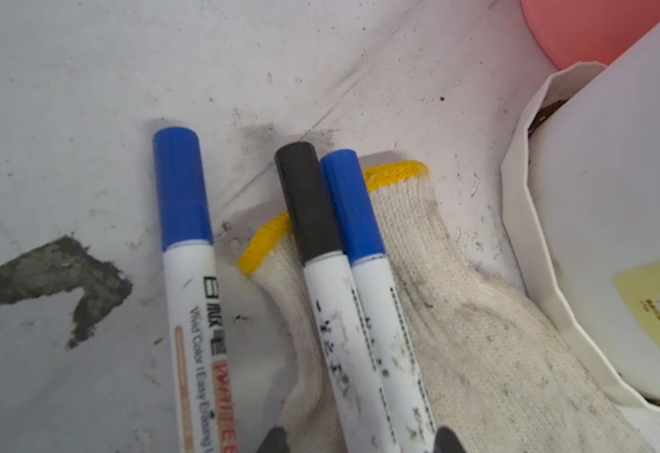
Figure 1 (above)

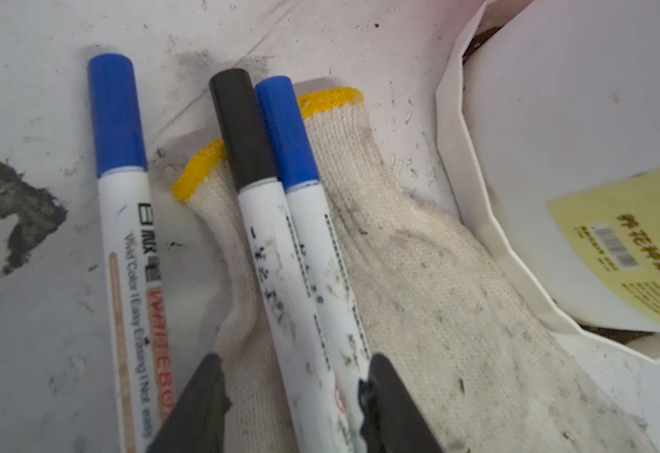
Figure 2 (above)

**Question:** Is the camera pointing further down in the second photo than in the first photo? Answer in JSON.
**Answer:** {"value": "yes"}

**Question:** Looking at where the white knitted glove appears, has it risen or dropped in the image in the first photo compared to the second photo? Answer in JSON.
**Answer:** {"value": "dropped"}

